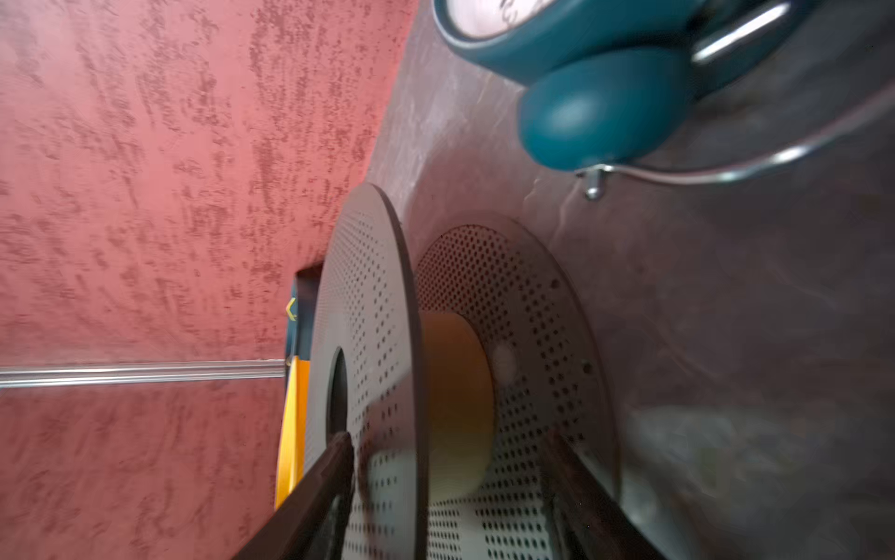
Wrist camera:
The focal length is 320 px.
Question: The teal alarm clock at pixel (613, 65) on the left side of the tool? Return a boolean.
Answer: False

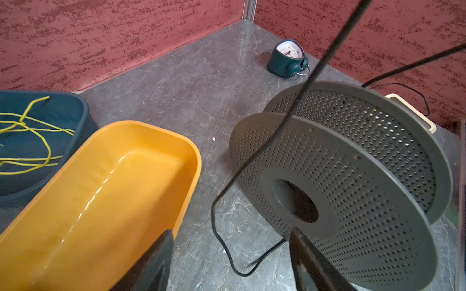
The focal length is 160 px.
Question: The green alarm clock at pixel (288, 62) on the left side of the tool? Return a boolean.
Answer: False

